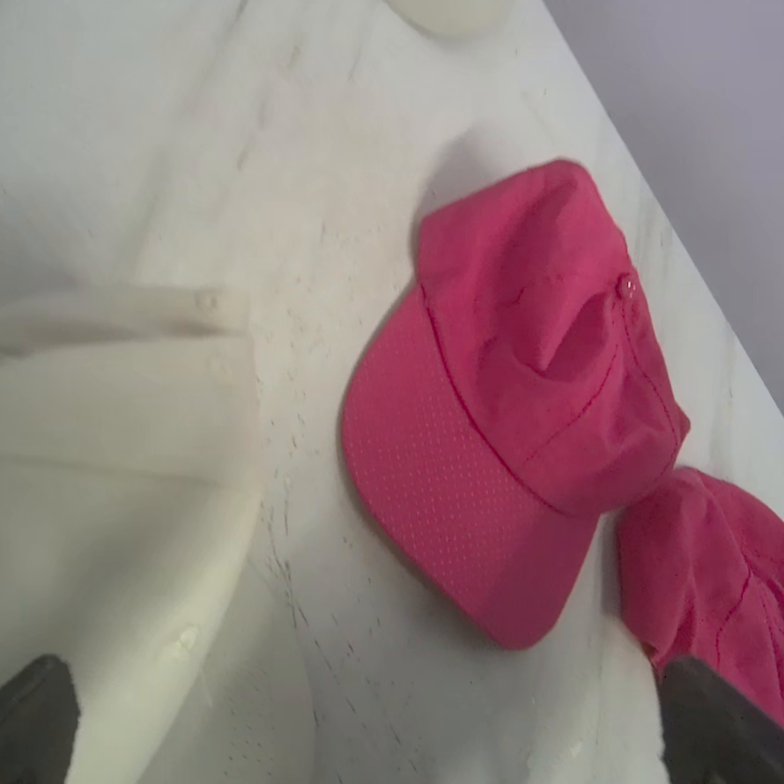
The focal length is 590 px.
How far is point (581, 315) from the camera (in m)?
0.337
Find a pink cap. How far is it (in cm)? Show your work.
Pixel: (513, 423)
Opposite edges: (403, 302), (651, 487)
Span in pixels = √((651 - 403)² + (487 - 302)²) = 309 px
Physical span ≈ 17.2 cm
Depth = focal length · physical span / span in pixels = 590 · 17.2 / 309 = 32.8 cm
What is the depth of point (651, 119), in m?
0.579
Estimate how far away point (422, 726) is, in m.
0.272
